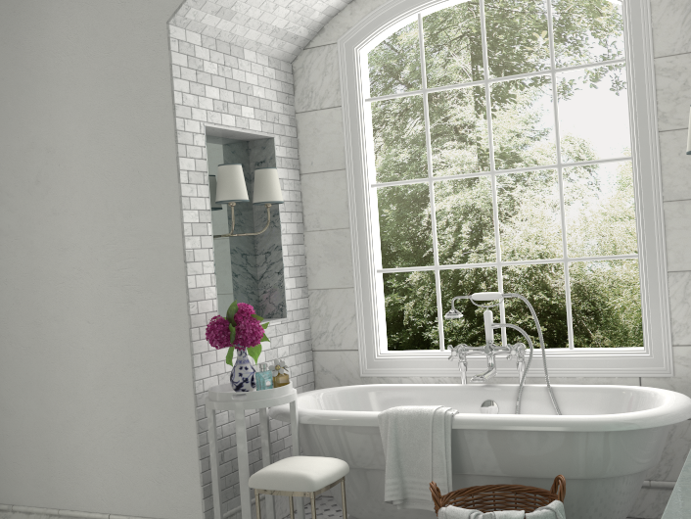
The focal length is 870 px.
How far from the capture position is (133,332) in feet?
15.0

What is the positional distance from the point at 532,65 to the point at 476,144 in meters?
1.10

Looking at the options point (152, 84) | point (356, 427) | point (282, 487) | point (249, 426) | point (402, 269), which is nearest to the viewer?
point (282, 487)

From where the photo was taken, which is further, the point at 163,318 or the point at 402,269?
the point at 402,269

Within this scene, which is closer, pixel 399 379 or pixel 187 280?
pixel 187 280

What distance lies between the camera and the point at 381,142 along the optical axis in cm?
1080

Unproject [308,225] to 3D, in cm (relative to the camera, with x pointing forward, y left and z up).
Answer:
(546, 23, 21)

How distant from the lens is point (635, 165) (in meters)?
4.54

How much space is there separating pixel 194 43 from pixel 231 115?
0.46 m

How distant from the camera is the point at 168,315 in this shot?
447cm

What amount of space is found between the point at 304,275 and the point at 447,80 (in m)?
5.60

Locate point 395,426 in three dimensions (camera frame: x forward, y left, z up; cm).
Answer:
(397, -23, -77)

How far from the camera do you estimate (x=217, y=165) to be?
16.5ft

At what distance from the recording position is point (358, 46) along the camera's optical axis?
525cm

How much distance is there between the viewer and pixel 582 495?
12.5 feet

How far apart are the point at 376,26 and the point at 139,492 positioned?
9.75 feet

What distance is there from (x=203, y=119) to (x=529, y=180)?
608cm

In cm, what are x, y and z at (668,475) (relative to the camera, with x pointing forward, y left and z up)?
(452, -170, -114)

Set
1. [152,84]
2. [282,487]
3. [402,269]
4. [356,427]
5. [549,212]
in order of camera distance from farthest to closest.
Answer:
[549,212] → [402,269] → [152,84] → [356,427] → [282,487]

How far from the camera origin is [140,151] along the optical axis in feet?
14.8

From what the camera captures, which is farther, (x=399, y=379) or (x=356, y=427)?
(x=399, y=379)

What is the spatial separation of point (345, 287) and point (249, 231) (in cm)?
68

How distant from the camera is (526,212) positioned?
32.8 feet
